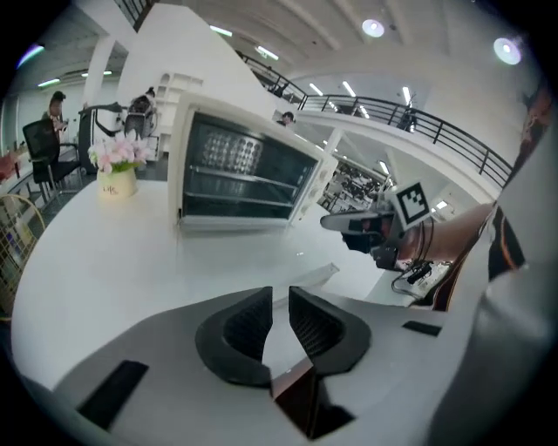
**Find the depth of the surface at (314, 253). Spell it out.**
Forty-one centimetres

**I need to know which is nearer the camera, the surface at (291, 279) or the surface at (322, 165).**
The surface at (291, 279)

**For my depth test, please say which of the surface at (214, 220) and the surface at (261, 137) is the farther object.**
The surface at (214, 220)

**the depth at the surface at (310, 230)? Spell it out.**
Fifty-three centimetres

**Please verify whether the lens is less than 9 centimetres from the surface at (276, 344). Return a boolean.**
False

